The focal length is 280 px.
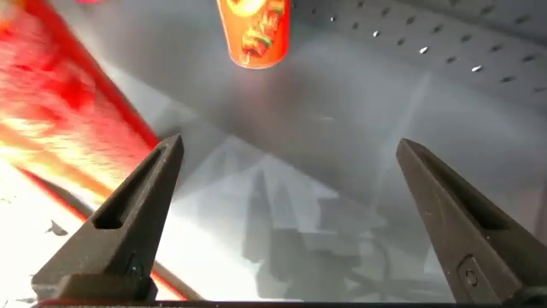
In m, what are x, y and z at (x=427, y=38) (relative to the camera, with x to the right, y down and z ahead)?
(0.160, -0.120, 0.282)

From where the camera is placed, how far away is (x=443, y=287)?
8.06 inches

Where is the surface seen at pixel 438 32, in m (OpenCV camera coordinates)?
(0.166, -0.123, 0.273)

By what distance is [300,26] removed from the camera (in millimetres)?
341

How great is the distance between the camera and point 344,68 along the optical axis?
307 mm

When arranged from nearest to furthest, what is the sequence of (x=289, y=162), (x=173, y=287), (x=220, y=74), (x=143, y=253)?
(x=143, y=253)
(x=173, y=287)
(x=289, y=162)
(x=220, y=74)

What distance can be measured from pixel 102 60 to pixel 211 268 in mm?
278

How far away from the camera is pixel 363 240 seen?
8.72 inches

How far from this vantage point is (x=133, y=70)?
1.037 feet

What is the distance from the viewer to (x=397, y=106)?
0.282 meters

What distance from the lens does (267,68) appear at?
1.018 feet

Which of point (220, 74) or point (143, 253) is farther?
point (220, 74)

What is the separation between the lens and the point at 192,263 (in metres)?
0.215

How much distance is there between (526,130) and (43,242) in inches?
17.86

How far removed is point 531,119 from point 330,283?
0.850ft

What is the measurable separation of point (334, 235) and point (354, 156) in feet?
0.251

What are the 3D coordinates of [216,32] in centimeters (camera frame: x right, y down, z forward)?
(-7.0, -15.3, 34.3)

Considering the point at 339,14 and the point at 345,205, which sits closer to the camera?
the point at 345,205

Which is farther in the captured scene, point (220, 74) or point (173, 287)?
point (220, 74)

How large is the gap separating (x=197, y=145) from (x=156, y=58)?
0.442 feet

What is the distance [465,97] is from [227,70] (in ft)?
0.838

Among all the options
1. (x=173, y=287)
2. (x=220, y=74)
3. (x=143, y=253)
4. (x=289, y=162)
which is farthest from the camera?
(x=220, y=74)

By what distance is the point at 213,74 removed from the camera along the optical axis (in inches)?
12.20
